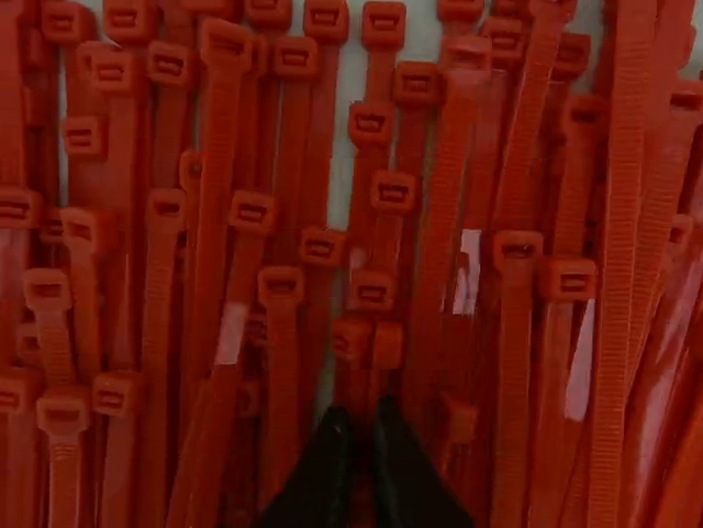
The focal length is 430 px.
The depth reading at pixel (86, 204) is 0.09 m.
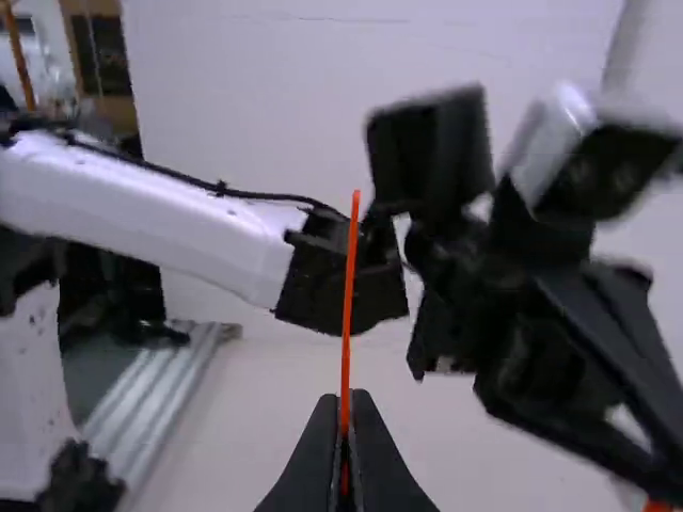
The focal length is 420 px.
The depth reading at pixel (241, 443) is 0.65 m.
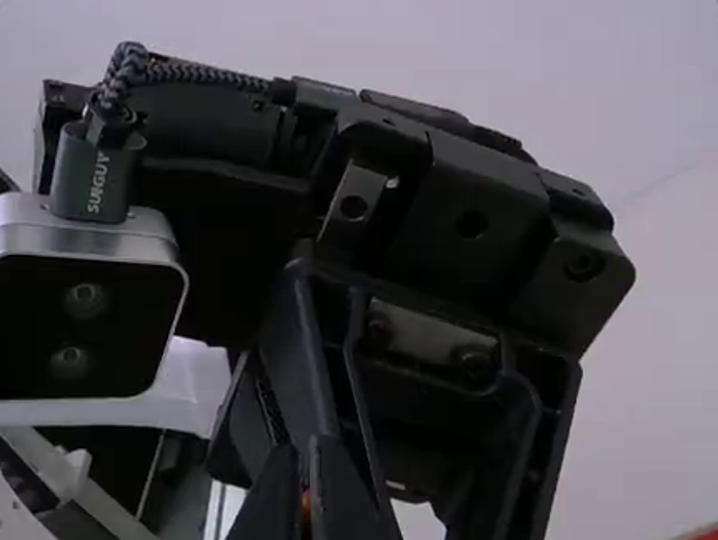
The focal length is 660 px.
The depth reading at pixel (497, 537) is 0.11 m.
